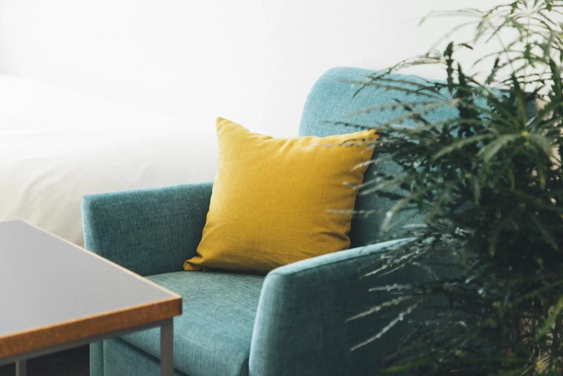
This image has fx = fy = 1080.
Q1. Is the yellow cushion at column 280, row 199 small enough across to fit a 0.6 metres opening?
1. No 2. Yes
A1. 2.

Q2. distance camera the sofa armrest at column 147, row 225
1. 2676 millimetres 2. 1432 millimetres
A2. 1.

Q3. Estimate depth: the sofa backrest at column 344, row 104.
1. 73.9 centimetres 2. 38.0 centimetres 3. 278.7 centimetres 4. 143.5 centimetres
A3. 3.

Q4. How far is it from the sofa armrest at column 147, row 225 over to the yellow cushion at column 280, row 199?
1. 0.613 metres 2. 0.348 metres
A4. 2.

